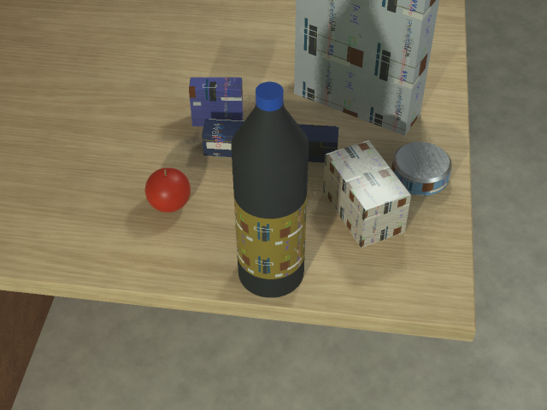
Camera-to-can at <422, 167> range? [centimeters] 120.2 centimeters
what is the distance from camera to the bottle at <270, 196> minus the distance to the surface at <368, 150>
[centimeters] -21.8 centimeters
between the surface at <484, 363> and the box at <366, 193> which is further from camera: the surface at <484, 363>
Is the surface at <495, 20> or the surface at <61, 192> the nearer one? the surface at <61, 192>
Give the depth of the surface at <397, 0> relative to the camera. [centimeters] 114.0 centimeters
